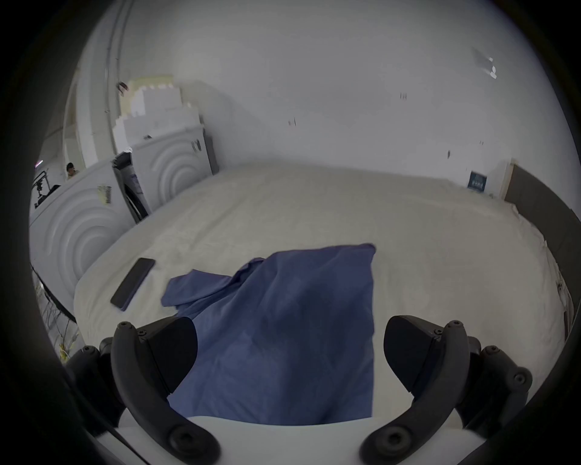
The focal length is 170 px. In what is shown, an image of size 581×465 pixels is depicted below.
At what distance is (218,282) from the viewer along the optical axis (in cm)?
28.4

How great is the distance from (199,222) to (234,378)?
1.453 ft

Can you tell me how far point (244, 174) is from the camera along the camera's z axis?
84.6 cm

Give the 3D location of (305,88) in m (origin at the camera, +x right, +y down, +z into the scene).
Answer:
(0.083, -0.820, 0.741)

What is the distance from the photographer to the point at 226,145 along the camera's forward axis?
1.087 m

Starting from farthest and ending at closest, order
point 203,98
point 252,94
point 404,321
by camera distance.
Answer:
1. point 203,98
2. point 252,94
3. point 404,321

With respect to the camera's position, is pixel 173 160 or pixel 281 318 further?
pixel 173 160

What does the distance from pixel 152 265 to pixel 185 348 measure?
419 mm

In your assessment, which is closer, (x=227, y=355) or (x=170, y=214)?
(x=227, y=355)

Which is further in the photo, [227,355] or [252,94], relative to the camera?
[252,94]

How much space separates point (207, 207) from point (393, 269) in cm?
59.2

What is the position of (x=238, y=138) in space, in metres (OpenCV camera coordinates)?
(-0.363, -0.654, 1.038)

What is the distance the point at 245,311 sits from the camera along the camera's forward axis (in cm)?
23.0

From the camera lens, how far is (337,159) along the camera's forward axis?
3.098 ft

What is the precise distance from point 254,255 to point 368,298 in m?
0.240

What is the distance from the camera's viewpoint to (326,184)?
658 millimetres

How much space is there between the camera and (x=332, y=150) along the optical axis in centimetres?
92.2

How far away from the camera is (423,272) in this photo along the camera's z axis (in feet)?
0.916

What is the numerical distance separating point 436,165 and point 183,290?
128.6cm

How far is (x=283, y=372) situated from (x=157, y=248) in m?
0.453

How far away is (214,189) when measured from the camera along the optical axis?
2.312ft

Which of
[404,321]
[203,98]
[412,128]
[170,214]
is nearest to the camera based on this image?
[404,321]

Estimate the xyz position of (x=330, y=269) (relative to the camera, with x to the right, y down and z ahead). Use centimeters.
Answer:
(6.2, 5.6, 25.9)
